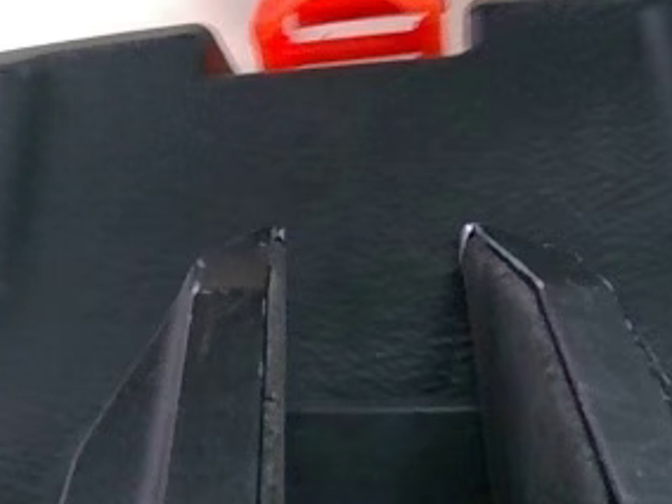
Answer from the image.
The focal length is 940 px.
Is point x=450, y=467 out past 57 mm from the camera? Return a boolean.

True

How far away from the viewer does point x=583, y=356 sit? Use mm.

Depth: 72 mm.

Give me the range from the camera to the latch at pixel x=349, y=8. Use mm.

Close to 128 mm.

I'd like the distance from the camera to point x=386, y=304. Use mm.

Depth: 102 mm.

If I drew a straight line from point x=86, y=315 to the latch at pixel x=349, y=8, how long would it be? Use mm.

I'd say 55 mm.

